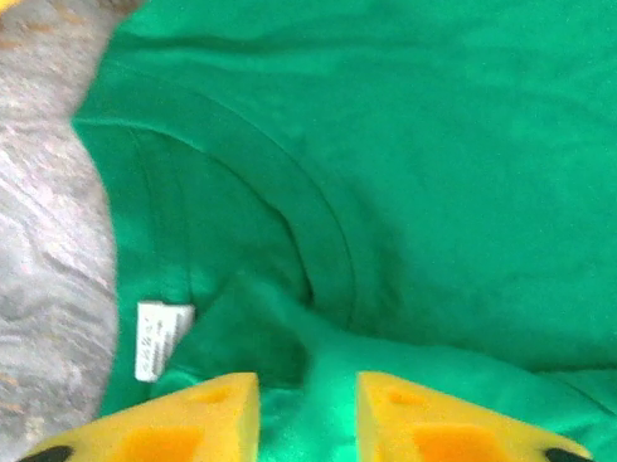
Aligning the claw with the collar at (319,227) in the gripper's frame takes 0.005 meters to the right and 0.021 meters down.
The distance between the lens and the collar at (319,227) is 0.204 meters.
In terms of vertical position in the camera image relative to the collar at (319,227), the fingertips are further down.
